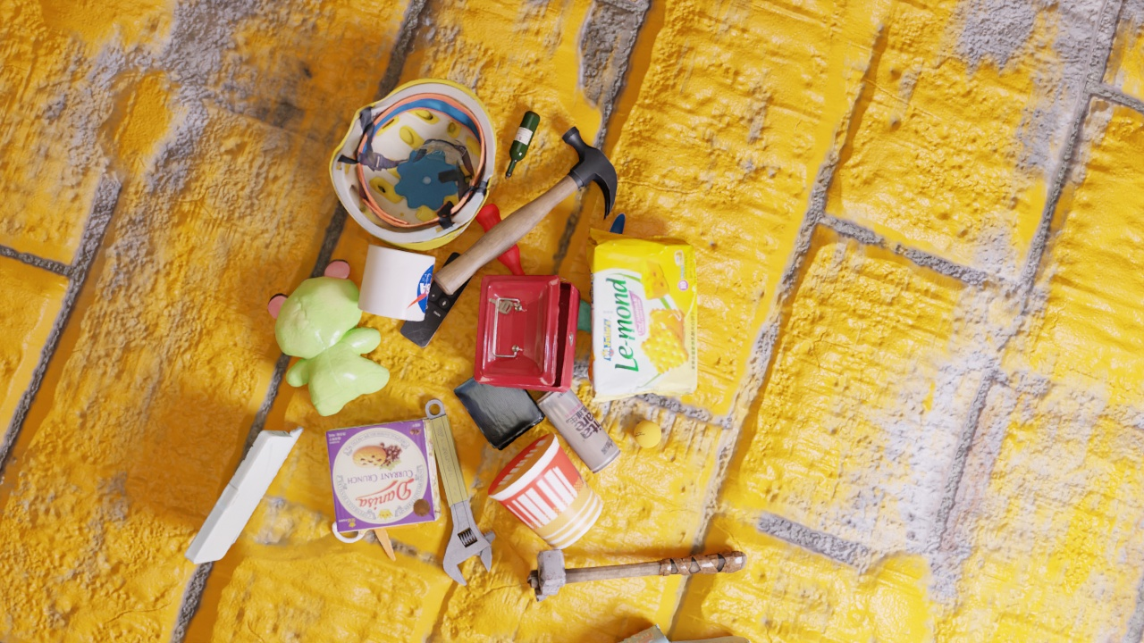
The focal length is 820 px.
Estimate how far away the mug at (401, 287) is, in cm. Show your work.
Edge pixels: (402, 250), (389, 318)
Physical size ~ 9.7 cm
Size in the image = sqrt((402 - 389)**2 + (318 - 250)**2) = 69 px
Distance = focal length * physical size / size in the image = 820 * 9.7 / 69 = 115.3 cm
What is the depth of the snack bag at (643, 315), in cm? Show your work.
Edge pixels: (618, 234), (620, 399)
Physical size ~ 23.7 cm
Size in the image = sqrt((620 - 618)**2 + (399 - 234)**2) = 165 px
Distance = focal length * physical size / size in the image = 820 * 23.7 / 165 = 117.8 cm
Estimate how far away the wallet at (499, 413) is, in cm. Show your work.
Edge pixels: (471, 377), (514, 440)
Physical size ~ 11.1 cm
Size in the image = sqrt((514 - 471)**2 + (440 - 377)**2) = 76 px
Distance = focal length * physical size / size in the image = 820 * 11.1 / 76 = 119.8 cm
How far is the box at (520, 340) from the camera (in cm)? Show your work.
Edge pixels: (530, 275), (530, 390)
Physical size ~ 16.0 cm
Size in the image = 390 - 275 = 115 px
Distance = focal length * physical size / size in the image = 820 * 16.0 / 115 = 114.1 cm
